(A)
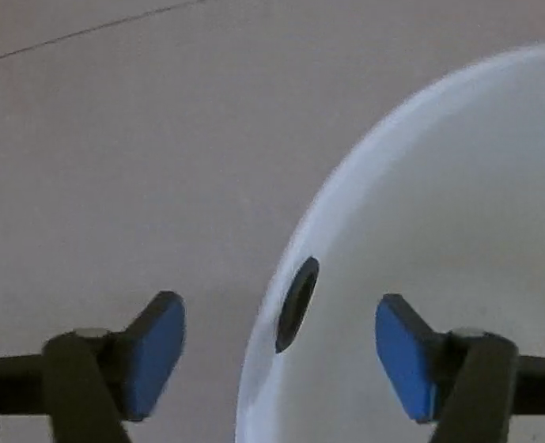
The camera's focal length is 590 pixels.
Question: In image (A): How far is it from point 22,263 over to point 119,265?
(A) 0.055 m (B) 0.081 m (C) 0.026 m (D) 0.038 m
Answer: B

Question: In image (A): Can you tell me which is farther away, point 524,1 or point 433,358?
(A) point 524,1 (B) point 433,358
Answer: A

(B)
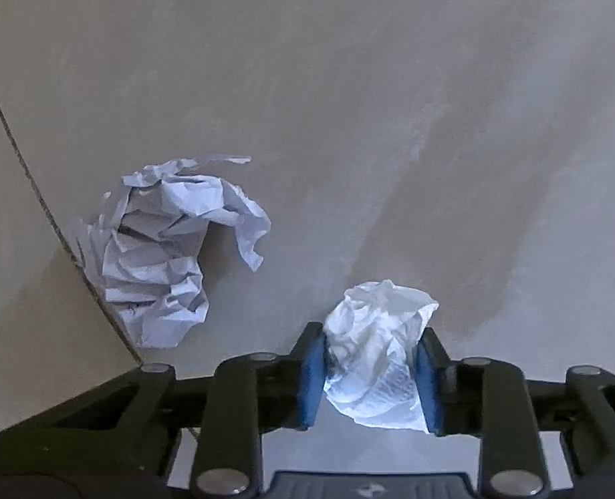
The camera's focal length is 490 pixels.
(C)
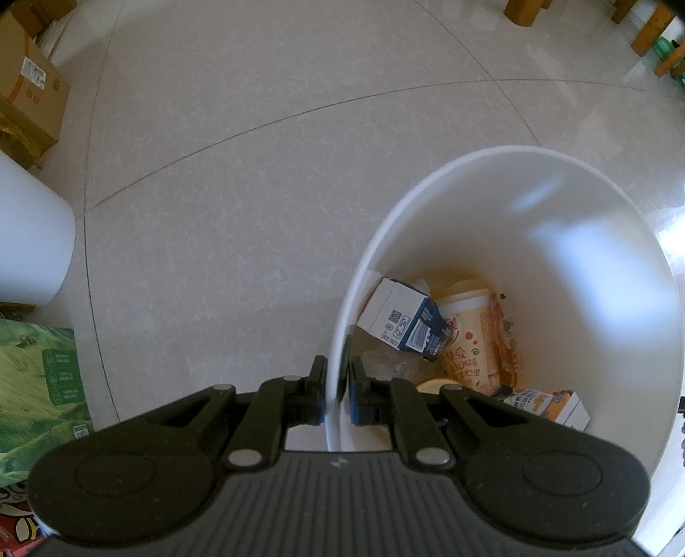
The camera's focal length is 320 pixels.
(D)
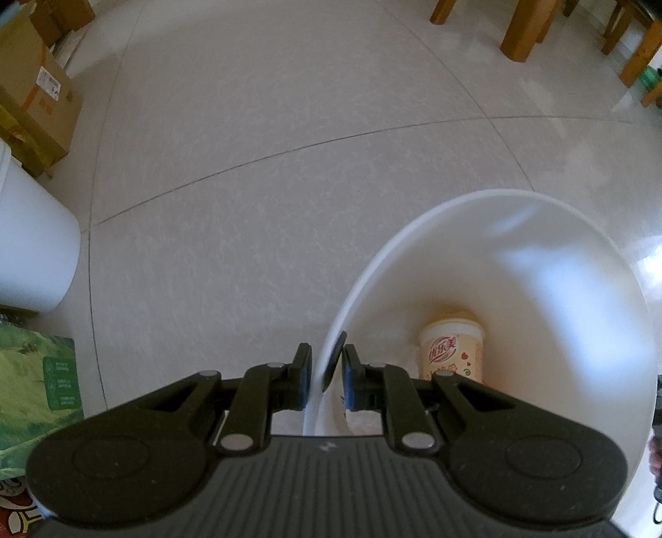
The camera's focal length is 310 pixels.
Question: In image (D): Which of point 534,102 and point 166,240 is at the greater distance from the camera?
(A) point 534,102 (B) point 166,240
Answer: A

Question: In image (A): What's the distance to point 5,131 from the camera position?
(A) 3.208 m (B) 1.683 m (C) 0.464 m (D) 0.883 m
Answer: C

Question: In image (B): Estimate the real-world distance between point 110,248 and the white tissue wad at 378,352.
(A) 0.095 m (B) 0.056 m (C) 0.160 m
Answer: A

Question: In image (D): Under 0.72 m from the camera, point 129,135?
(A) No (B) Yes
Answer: B

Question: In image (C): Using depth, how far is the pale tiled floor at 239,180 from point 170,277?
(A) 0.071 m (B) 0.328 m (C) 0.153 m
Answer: C

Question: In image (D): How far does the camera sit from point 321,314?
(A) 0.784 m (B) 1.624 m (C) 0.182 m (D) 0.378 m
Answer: D

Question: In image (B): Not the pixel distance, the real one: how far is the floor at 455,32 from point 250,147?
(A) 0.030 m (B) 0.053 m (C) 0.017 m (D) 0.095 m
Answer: D

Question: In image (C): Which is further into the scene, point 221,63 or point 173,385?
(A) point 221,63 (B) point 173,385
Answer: A

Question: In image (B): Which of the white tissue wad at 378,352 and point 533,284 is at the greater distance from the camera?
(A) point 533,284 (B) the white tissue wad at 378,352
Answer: A

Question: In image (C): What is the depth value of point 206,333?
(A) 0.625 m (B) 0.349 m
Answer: B

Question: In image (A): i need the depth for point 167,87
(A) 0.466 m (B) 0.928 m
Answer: A

